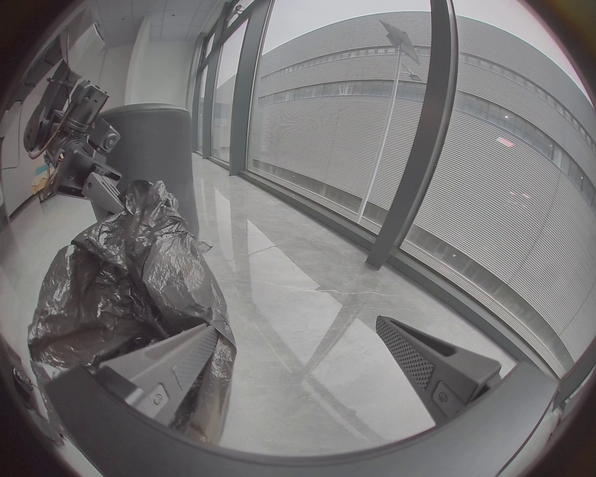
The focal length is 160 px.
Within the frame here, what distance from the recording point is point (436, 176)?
432 mm

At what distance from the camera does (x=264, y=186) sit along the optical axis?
1.084 m

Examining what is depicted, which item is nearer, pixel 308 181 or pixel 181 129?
pixel 181 129

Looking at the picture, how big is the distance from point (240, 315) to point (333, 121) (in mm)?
851

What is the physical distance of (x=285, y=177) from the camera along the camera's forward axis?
1.013 meters

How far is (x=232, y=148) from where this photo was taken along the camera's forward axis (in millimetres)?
1230

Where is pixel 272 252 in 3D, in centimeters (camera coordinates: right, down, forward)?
(-9.0, 4.6, 55.6)

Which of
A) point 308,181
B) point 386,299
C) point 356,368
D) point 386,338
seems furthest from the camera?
point 308,181

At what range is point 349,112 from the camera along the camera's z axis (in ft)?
1.917

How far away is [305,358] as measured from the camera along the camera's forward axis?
282mm

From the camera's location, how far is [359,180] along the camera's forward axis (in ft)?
2.167

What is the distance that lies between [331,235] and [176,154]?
0.627 metres

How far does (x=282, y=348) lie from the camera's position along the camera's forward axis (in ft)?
0.969

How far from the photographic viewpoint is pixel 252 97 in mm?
1040

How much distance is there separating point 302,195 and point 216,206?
492mm

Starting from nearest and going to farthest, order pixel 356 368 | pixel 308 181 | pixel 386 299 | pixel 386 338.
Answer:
pixel 386 338, pixel 356 368, pixel 386 299, pixel 308 181

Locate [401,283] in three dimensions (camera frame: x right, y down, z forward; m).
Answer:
(0.366, 0.157, 0.503)

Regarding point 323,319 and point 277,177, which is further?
point 277,177

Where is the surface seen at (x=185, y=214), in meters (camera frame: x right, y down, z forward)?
(-0.317, -0.069, 0.396)

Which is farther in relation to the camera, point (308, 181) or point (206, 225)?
point (308, 181)

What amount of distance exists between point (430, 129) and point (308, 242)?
566 millimetres

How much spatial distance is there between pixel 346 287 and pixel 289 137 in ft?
2.944

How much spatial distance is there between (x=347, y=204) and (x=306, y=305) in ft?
1.723
